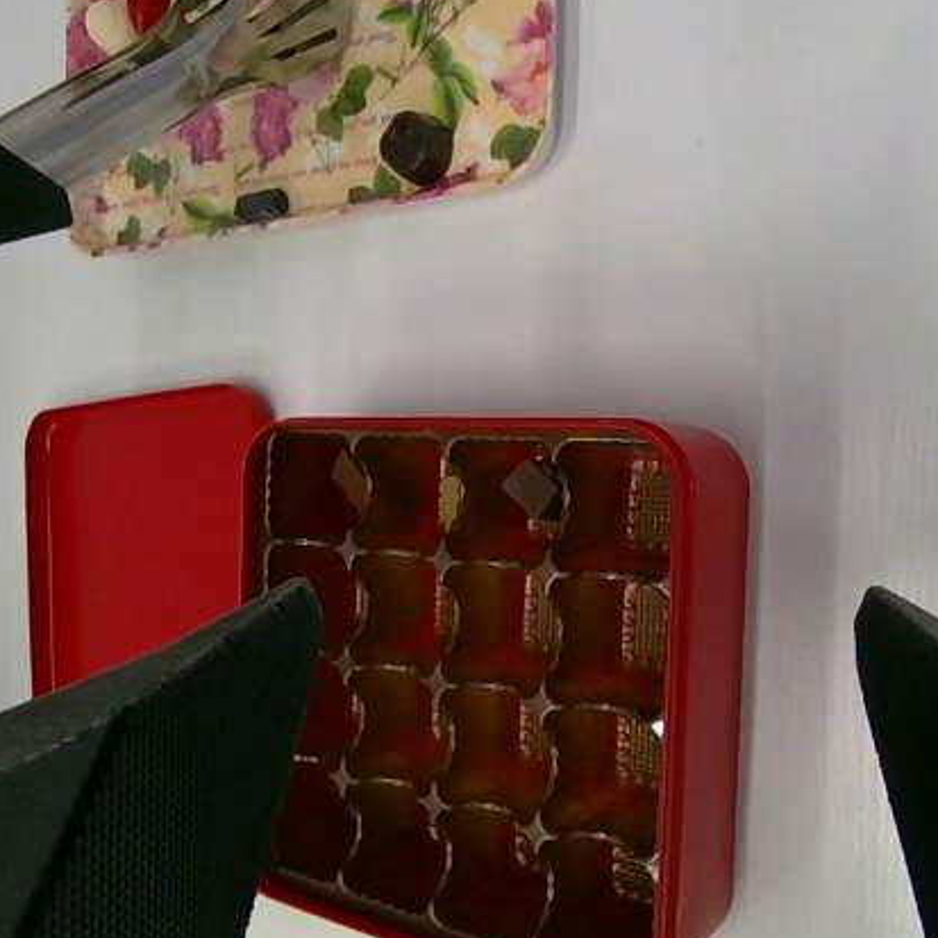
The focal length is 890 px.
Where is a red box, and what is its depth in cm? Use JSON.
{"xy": [705, 637], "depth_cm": 26.9}
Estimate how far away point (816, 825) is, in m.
0.29
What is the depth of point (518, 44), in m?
0.34
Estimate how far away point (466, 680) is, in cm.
31.2
